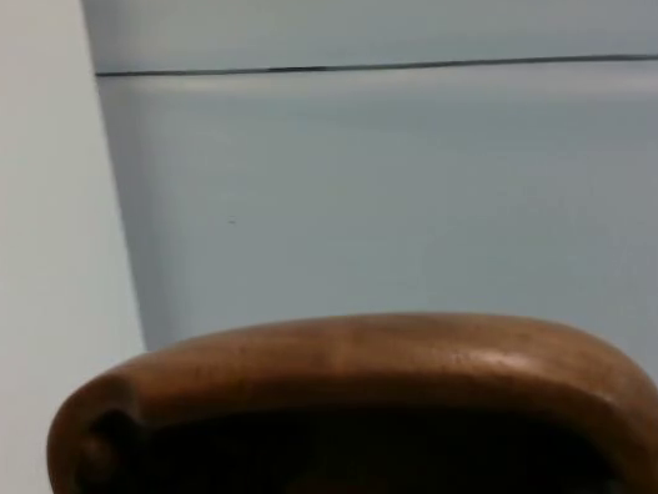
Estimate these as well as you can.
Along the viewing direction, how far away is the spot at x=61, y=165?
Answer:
roughly 0.519 meters
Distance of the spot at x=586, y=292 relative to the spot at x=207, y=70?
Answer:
roughly 0.302 meters
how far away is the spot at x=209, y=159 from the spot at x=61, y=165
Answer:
roughly 0.105 meters
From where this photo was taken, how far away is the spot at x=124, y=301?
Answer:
roughly 0.592 meters
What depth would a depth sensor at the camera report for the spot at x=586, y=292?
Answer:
roughly 0.512 meters
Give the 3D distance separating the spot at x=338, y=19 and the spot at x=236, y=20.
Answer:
roughly 0.072 meters
